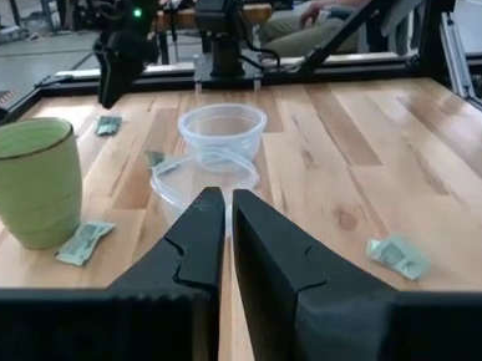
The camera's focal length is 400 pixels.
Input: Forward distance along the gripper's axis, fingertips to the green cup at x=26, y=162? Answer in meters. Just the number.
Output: 0.216
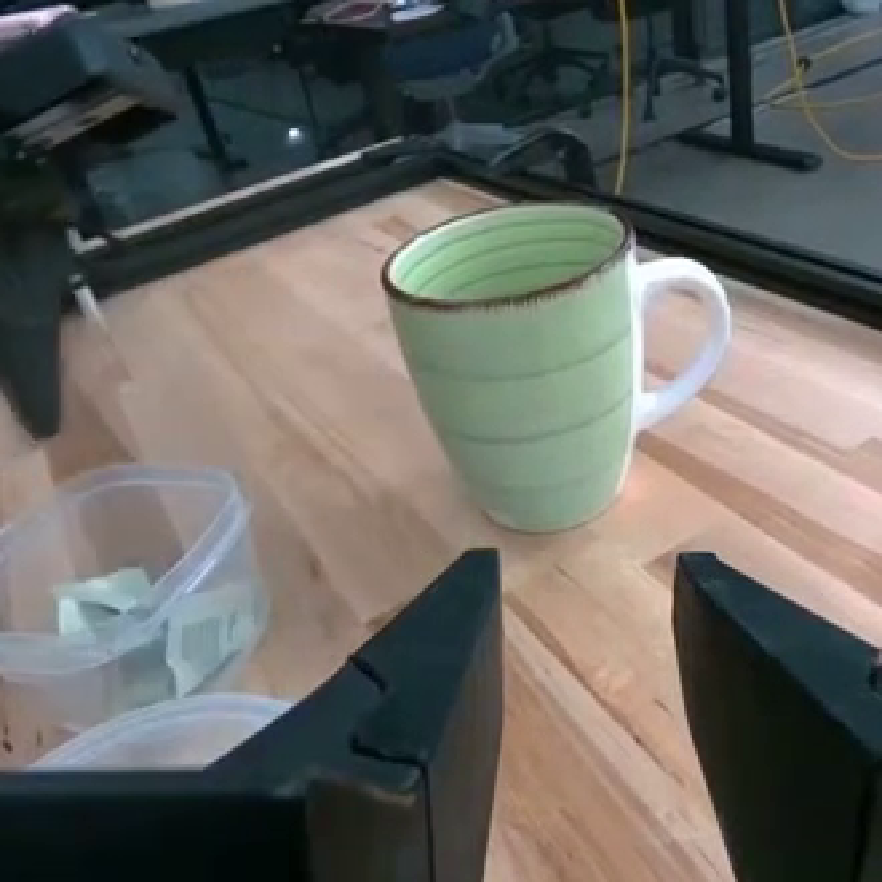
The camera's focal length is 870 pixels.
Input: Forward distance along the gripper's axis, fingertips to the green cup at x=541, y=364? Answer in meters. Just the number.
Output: 0.179
